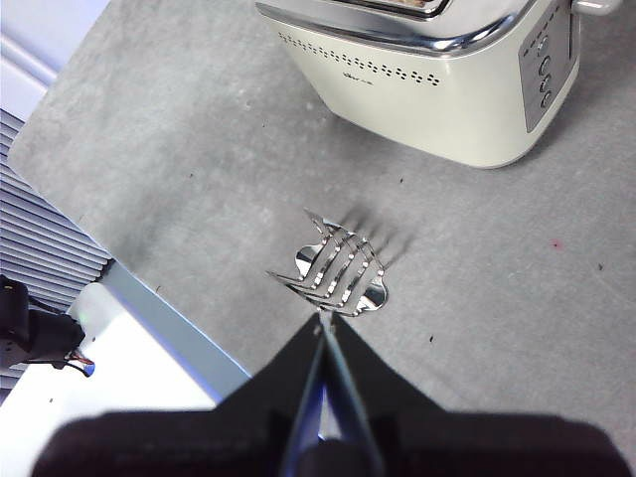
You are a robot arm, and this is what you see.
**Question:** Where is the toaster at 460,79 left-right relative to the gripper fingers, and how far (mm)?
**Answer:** Right by 90 millimeters.

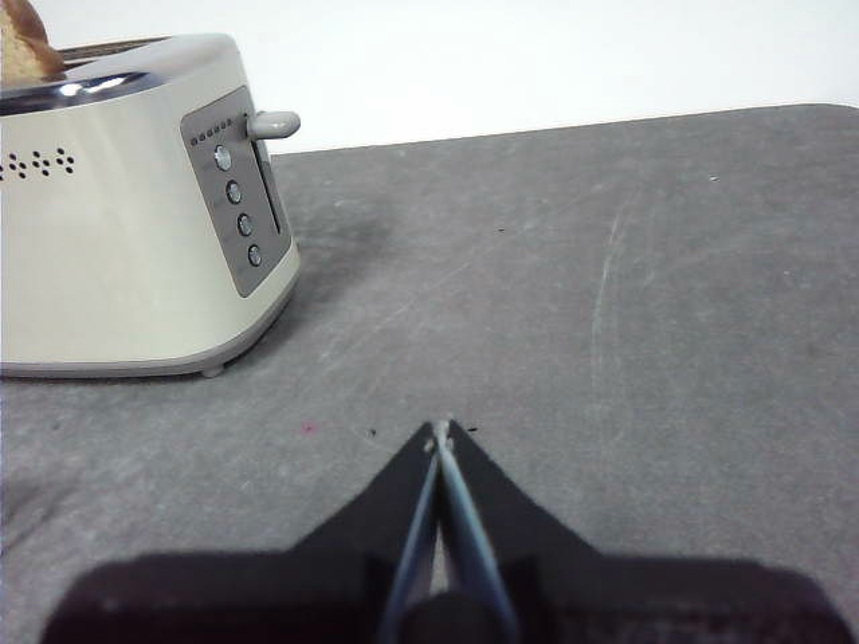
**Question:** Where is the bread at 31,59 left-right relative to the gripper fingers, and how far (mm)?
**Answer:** Left by 219 millimeters.

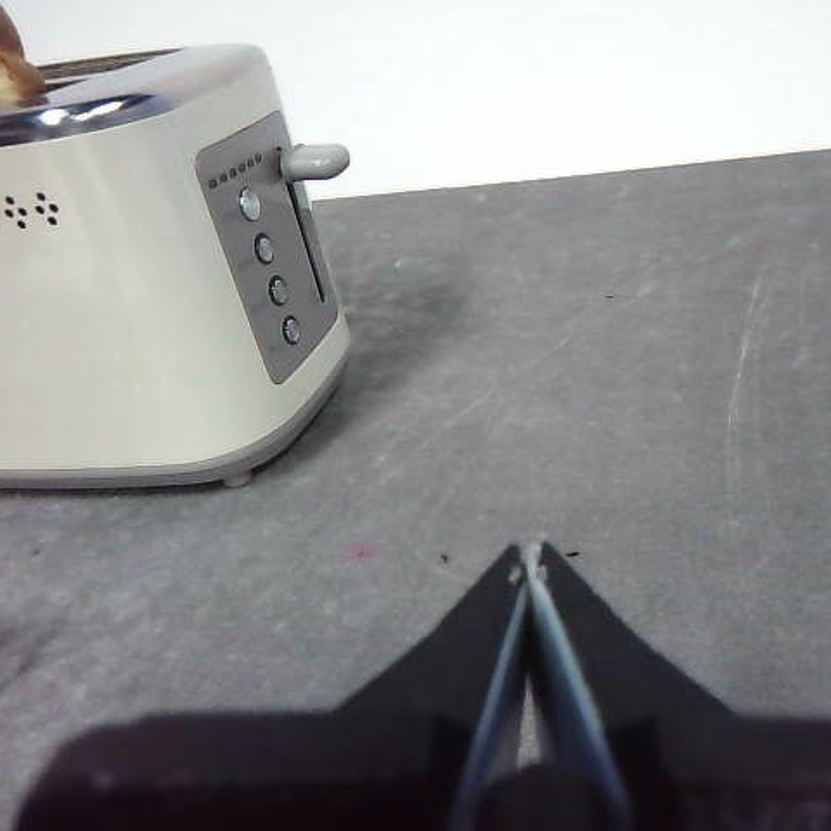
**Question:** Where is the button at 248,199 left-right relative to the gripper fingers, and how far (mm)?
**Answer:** Left by 125 millimeters.

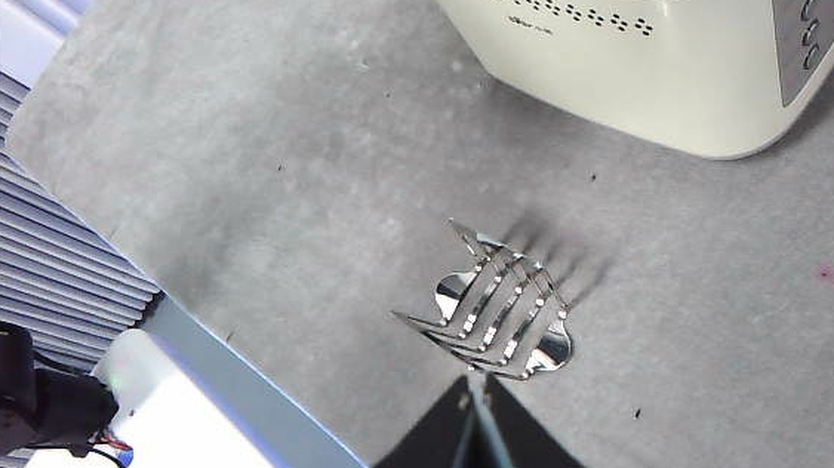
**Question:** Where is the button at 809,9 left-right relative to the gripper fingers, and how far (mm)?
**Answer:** Right by 162 millimeters.

